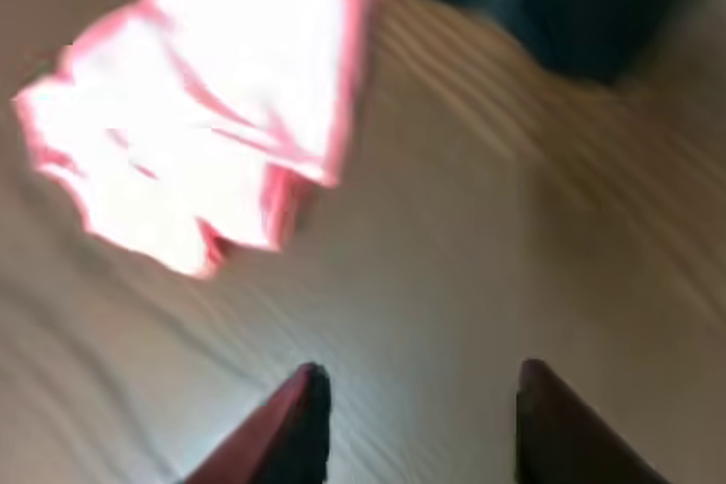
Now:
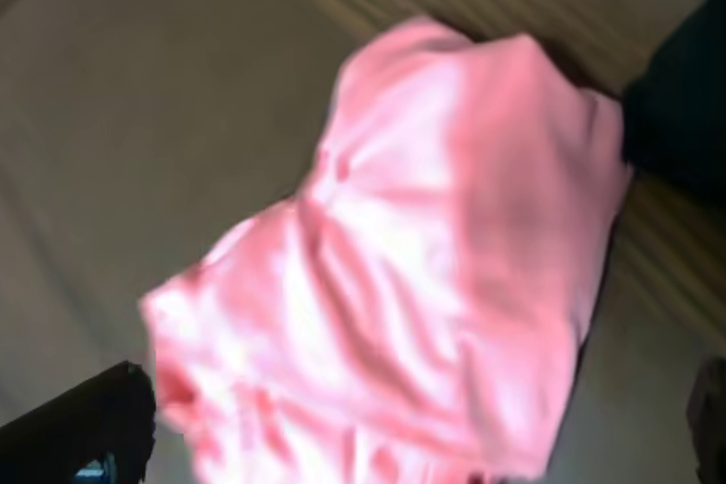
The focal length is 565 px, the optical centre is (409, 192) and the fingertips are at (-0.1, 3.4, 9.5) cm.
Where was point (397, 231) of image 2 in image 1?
[209, 12]
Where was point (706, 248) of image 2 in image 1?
[430, 29]
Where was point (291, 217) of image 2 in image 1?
[133, 11]
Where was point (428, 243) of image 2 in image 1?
[231, 19]
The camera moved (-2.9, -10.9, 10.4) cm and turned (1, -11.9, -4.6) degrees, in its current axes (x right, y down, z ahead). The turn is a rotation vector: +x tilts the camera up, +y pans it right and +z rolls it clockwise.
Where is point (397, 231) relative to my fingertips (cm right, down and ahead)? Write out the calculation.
Match in image 1: (209, 12)
Lens distortion: small
With the camera's turn undone = (209, 12) rotated by (-1, 11.9, 4.6) degrees = (348, 21)
Shift in y = 21 - 231 = -210 px
Pixels from centre = 21 - 192 = -171 px
Depth = (focal length · move down - pixels from centre · move ahead) / shift = (565 · (-10.9) - (-171) · 10.4) / (-210) = (-6158.5 - (-1778.4)) / (-210) = -4380.1 / (-210) = 20.9 cm
Right of the camera = (x - centre x) · depth / focal length = (397 - 409) · 20.9 / 565 = -0.4 cm
Down from the camera = (y - centre y) · depth / focal length = (231 - 192) · 20.9 / 565 = 1.4 cm
Offset = (right, down, depth) - fingertips = (-0.4, 1.4, 20.9) - (-0.1, 3.4, 9.5) = (-0.3, -2.0, 11.4) cm
If I closed now, would that point be between the fingertips? no
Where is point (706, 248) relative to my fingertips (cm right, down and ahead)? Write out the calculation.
Match in image 1: (430, 29)
Lens distortion: small
With the camera's turn undone = (430, 29) rotated by (-1, 11.9, 4.6) degrees = (563, 42)
Shift in y = 42 - 248 = -206 px
Pixels from centre = 42 - 192 = -150 px
Depth = (focal length · move down - pixels from centre · move ahead) / shift = (565 · (-10.9) - (-150) · 10.4) / (-206) = (-6158.5 - (-1560)) / (-206) = -4598.5 / (-206) = 22.3 cm
Right of the camera = (x - centre x) · depth / focal length = (706 - 409) · 22.3 / 565 = 11.7 cm
Down from the camera = (y - centre y) · depth / focal length = (248 - 192) · 22.3 / 565 = 2.2 cm
Offset = (right, down, depth) - fingertips = (11.7, 2.2, 22.3) - (-0.1, 3.4, 9.5) = (11.8, -1.2, 12.8) cm
If I closed now, would that point be between the fingertips? no
